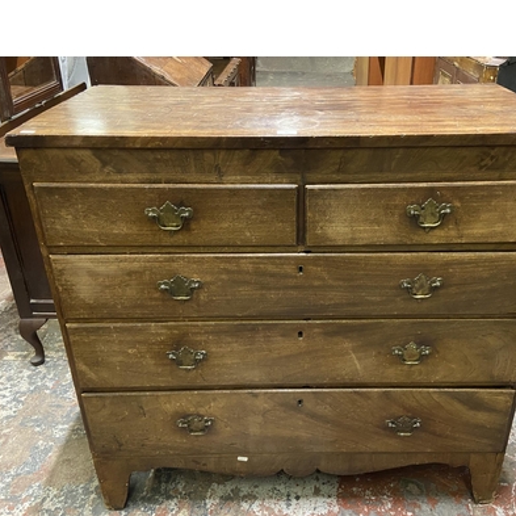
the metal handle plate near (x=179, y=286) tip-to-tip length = 0.09 m
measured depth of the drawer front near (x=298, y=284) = 1.71 m
